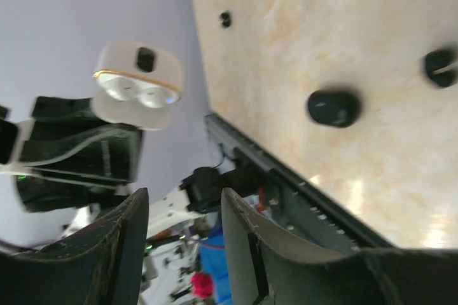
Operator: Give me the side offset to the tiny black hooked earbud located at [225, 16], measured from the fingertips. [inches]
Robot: 2.5 inches right, roughly.
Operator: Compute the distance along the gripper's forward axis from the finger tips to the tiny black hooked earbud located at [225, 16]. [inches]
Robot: Still 16.4 inches.
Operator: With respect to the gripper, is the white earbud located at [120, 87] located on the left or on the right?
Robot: Confirmed: left.
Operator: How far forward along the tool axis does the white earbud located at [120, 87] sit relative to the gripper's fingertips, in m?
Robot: 0.057 metres.
